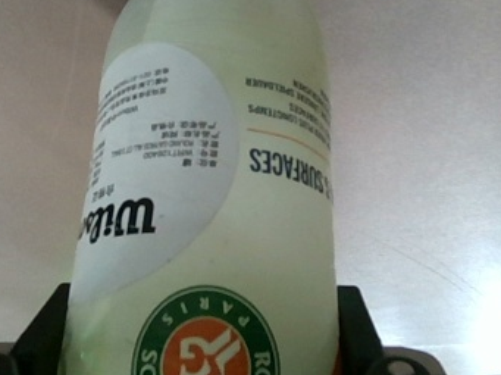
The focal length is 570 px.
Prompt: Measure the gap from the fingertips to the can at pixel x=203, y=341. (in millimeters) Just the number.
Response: 59

